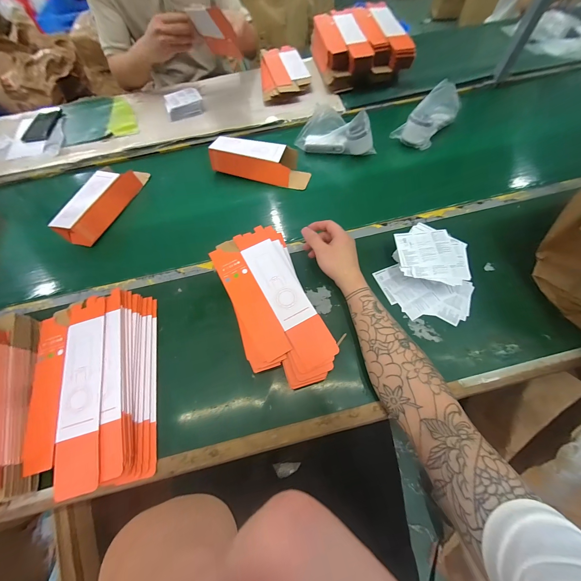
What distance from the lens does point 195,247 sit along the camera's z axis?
680 millimetres

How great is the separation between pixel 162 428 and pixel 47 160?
79.0 cm

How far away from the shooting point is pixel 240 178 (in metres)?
0.647

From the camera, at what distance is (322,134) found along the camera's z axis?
2.094 ft

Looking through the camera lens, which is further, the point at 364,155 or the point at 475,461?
the point at 364,155

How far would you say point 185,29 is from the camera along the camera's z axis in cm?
68.3

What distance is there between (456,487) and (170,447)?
0.371 meters

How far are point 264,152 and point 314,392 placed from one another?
0.526 metres

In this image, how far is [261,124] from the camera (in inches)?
28.21

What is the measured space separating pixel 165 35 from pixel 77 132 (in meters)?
0.372

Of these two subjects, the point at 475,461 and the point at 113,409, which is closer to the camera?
the point at 475,461

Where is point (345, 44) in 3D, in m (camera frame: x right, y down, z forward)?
(0.151, -0.673, 0.695)

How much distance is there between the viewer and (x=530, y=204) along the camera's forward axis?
53.2 cm

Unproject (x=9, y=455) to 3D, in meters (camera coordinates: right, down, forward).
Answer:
(-0.385, 0.225, 0.348)

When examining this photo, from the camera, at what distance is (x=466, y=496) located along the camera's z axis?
242 mm

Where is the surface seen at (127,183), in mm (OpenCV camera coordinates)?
(-391, -257, 610)

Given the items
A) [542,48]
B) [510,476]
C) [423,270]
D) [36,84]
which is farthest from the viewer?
[36,84]

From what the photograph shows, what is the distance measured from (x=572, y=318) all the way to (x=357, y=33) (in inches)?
34.65

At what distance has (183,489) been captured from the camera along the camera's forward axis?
1.523 ft

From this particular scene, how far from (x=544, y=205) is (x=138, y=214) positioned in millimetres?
890

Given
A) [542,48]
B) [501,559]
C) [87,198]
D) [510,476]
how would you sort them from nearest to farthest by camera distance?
[501,559] → [510,476] → [87,198] → [542,48]

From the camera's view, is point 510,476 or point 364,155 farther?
point 364,155

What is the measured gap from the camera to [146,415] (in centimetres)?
39.5
